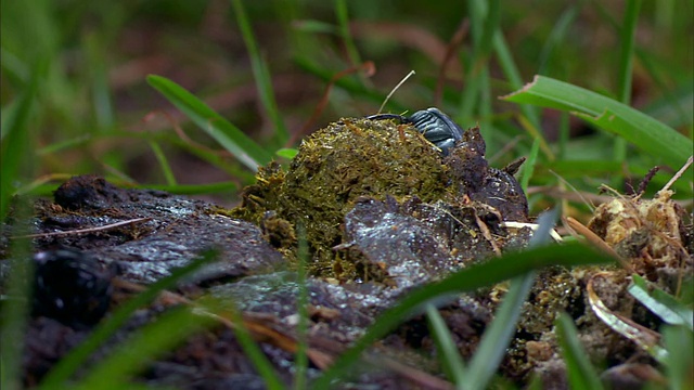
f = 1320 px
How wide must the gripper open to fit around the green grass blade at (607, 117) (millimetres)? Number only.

7

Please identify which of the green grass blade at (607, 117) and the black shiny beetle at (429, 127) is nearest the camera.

black shiny beetle

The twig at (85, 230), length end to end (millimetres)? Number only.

23

